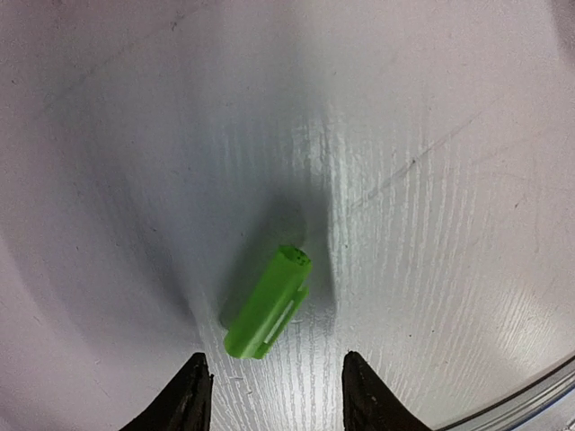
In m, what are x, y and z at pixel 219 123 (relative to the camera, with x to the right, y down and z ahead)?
(-0.015, -0.022, 0.073)

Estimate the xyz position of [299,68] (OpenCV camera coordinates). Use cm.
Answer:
(0.5, -3.5, 7.0)

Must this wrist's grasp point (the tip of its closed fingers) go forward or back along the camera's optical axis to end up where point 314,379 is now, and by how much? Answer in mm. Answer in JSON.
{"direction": "forward", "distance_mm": 25}

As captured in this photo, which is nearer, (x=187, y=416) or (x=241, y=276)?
(x=187, y=416)

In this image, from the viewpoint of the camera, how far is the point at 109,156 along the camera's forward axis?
73 mm

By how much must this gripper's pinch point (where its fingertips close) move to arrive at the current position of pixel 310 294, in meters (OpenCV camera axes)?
(0.010, -0.024, 0.004)

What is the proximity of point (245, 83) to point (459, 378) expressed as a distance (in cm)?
18.7

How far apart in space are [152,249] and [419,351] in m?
0.120

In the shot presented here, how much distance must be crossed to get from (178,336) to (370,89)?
0.102m

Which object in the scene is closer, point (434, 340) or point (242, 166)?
point (242, 166)

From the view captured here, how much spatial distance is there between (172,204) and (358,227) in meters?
0.054

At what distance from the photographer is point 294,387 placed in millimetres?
120

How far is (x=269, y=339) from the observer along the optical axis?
9.6 cm

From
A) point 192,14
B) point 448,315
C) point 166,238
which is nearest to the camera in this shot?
point 192,14

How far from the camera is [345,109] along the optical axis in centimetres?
7.5

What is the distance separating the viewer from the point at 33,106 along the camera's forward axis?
0.064 meters

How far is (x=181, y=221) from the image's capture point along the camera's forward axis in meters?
0.083

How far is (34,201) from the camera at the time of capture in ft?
0.247

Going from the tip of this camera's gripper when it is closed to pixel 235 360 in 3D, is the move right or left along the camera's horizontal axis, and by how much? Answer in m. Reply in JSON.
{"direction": "left", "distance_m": 0.017}

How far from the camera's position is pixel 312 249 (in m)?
0.091

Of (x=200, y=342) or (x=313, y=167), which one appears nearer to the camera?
(x=313, y=167)

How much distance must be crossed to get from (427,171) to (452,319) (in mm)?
73

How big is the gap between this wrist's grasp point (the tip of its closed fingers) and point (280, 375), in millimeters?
28

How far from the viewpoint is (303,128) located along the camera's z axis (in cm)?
7.6

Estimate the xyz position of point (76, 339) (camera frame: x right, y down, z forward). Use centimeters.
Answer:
(-8.4, 5.4, 10.0)

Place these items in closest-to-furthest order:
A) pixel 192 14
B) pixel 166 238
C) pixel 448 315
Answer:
pixel 192 14 → pixel 166 238 → pixel 448 315

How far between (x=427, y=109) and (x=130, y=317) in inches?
4.62
